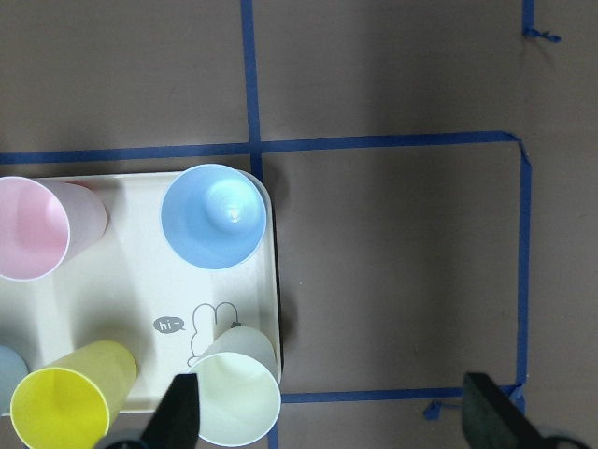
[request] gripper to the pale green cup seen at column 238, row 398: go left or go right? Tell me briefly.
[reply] Left, no doubt.
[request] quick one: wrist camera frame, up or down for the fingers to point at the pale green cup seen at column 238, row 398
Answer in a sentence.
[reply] It has to go down to point at the pale green cup seen at column 238, row 398.
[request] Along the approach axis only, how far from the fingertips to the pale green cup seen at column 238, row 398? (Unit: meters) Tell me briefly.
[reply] 0.214 m more.
